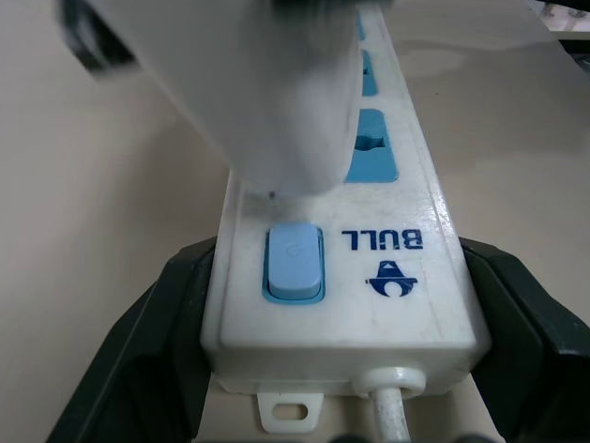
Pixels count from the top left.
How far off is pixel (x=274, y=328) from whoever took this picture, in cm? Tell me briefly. Estimated at 7.1 cm.
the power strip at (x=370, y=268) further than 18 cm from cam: no
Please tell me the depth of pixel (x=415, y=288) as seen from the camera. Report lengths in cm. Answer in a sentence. I'd estimate 7.6 cm.
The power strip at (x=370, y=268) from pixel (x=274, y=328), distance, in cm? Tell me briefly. Roughly 2.4 cm in a straight line.
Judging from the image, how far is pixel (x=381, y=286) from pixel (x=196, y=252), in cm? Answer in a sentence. My estimate is 4.1 cm.
